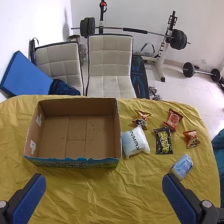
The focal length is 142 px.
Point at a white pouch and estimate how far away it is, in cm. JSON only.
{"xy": [135, 141], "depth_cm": 54.3}
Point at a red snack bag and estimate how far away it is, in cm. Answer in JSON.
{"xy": [173, 119], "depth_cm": 63.2}
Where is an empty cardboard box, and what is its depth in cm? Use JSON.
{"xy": [75, 133], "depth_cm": 60.2}
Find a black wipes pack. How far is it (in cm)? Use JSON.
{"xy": [164, 141], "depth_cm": 58.9}
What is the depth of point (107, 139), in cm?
59.0
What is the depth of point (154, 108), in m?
0.690
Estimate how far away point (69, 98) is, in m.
0.556
